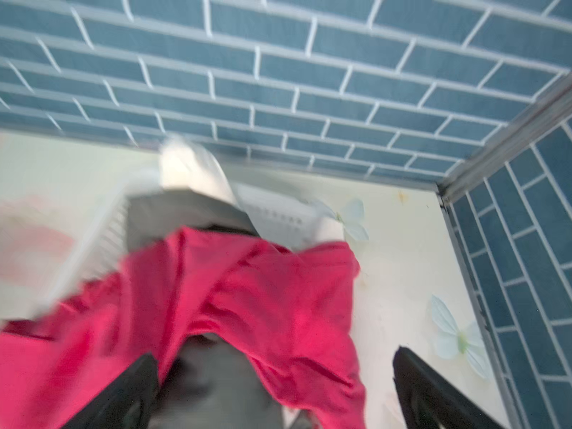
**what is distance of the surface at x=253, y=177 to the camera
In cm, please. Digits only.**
41.7

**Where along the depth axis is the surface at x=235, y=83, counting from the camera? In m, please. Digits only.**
0.359

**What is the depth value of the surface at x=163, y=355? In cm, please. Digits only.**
17.4

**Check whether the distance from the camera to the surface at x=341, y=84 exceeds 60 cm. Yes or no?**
no

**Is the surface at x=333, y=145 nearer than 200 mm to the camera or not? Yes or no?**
no

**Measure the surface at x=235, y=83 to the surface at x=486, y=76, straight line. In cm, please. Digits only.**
35.7

